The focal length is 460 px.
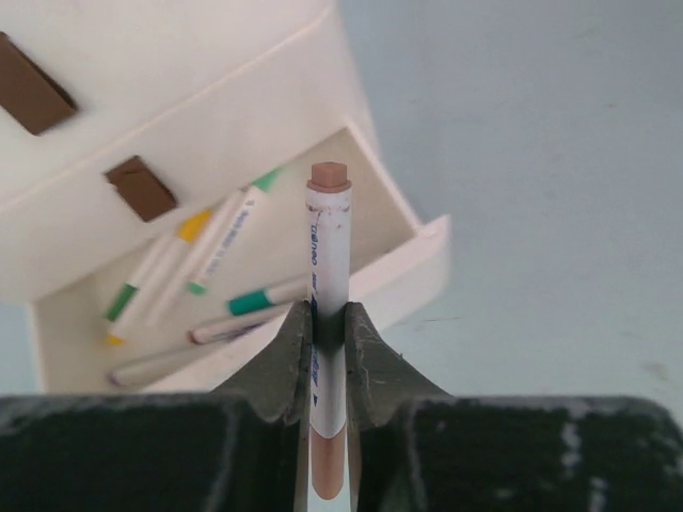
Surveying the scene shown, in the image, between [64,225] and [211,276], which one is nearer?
[64,225]

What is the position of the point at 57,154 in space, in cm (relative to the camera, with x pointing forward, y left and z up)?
(20.8, 13.0, 4.7)

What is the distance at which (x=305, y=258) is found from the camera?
33.2cm

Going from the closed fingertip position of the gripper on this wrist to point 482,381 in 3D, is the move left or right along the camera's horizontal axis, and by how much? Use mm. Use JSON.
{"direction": "right", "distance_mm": 89}

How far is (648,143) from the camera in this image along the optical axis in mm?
312

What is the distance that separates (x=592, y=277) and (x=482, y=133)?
131 millimetres

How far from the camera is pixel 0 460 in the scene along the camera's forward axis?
3.2cm

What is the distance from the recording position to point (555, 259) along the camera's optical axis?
0.978ft

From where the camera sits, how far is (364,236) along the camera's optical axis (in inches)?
12.99

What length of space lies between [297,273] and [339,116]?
115 mm

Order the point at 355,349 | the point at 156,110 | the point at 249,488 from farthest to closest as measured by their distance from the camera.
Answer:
the point at 156,110 > the point at 355,349 > the point at 249,488

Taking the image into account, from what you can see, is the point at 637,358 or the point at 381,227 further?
the point at 381,227

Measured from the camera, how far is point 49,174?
0.708ft

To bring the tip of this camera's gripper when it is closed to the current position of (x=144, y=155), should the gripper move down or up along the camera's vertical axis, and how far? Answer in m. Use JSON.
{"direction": "up", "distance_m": 0.069}

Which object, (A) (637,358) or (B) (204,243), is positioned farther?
(B) (204,243)

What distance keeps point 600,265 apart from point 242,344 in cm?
22.6

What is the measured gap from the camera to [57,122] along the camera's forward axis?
0.610ft

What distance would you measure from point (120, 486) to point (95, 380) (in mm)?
326

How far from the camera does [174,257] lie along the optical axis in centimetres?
35.0

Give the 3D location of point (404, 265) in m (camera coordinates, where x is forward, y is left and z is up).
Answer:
(0.241, -0.033, -0.005)

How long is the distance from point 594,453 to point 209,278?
0.33 metres

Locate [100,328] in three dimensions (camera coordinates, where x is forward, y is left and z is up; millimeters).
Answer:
(344, 182, -54)

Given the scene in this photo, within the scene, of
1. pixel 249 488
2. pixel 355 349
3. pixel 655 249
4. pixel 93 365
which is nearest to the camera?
pixel 249 488

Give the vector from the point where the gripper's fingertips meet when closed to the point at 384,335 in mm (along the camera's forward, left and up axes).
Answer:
(157, -31, -35)

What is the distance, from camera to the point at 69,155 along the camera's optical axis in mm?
212

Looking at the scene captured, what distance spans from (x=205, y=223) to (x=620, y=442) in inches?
13.75

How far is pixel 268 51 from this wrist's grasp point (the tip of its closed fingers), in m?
0.14
